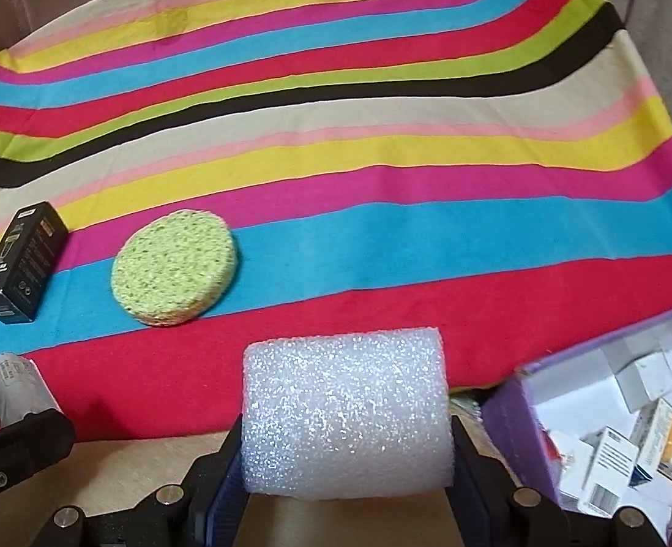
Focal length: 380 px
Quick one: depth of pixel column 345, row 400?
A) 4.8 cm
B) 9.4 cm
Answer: B
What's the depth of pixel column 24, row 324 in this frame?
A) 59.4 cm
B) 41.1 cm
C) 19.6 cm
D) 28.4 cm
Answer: C
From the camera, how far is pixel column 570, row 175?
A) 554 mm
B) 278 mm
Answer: B
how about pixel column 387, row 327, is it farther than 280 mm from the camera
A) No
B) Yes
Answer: A
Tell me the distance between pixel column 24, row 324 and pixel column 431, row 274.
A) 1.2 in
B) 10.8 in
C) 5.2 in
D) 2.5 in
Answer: B
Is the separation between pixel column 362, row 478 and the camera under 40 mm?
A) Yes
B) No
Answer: B
